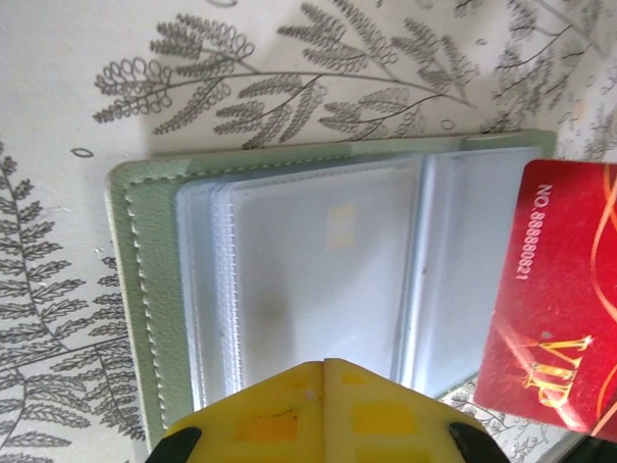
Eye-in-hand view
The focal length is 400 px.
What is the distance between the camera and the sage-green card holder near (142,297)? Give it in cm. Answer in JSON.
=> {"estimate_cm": 7.8}
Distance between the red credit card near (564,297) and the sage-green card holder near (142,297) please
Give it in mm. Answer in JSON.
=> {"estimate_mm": 103}
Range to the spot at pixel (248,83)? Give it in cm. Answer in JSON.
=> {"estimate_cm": 8.6}
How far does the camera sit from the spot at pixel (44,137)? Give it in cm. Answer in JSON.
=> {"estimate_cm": 6.8}
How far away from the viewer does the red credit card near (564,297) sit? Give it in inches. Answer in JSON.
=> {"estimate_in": 4.0}
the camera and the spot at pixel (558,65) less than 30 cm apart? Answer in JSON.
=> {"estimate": true}
